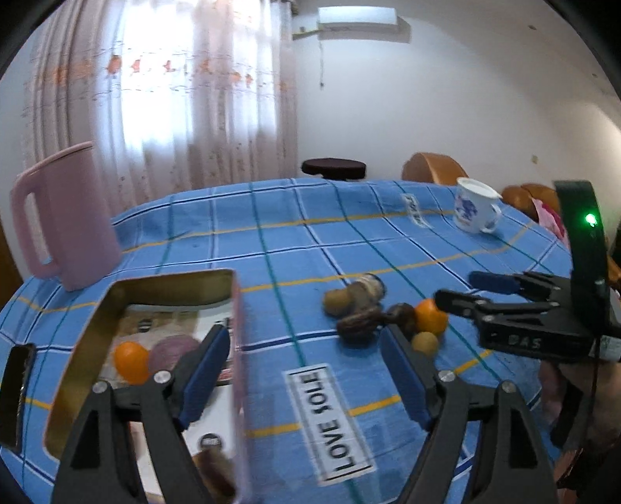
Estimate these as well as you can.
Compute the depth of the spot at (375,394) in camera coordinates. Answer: 150 millimetres
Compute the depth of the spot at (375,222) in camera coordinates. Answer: 419 millimetres
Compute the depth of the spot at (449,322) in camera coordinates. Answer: 213 millimetres
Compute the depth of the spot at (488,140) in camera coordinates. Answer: 1834 millimetres
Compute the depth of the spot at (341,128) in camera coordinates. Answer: 2274 millimetres
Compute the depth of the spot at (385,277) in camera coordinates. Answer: 279 millimetres
